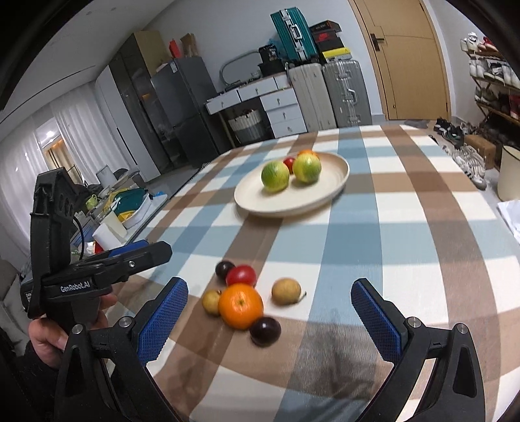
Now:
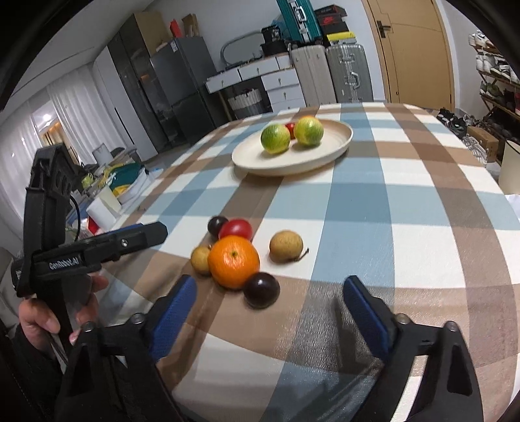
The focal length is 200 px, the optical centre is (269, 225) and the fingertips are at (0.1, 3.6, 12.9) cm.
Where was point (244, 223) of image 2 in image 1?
[248, 269]
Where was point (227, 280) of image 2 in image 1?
[235, 323]
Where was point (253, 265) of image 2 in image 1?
[258, 310]
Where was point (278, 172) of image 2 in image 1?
[278, 214]
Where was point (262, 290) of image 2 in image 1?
[266, 331]
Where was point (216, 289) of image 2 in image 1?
[225, 328]
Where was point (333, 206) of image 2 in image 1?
[330, 248]
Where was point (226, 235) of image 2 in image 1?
[233, 282]
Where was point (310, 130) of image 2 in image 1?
[308, 168]
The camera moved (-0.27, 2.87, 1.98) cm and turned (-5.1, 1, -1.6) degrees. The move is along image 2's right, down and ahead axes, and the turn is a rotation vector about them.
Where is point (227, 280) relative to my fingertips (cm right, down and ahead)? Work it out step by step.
In image 1: (235, 323)
Lens distortion: too large to triangulate
Depth by eye ≈ 14.2 cm
Right of the camera ≈ -3.1 cm
Down from the camera ≈ 4.1 cm
From the fingertips = (right, down, depth) - fingertips = (-3.1, 4.1, 14.2) - (0.1, 3.6, 12.9) = (-3.2, 0.5, 1.3) cm
Between the fingers? maybe
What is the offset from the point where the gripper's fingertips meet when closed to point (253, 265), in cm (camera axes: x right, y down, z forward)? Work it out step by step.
In image 1: (258, 310)
Lens distortion: too large to triangulate
Depth by eye ≈ 14.7 cm
Right of the camera = (x - centre x) × depth / focal length = (253 - 269) × 14.7 / 200 = -1.2 cm
Down from the camera = (y - centre y) × depth / focal length = (265 - 225) × 14.7 / 200 = 2.9 cm
From the fingertips = (right, down, depth) - fingertips = (-1.2, 2.9, 14.7) - (0.1, 3.6, 12.9) = (-1.3, -0.7, 1.8) cm
Between the fingers? no
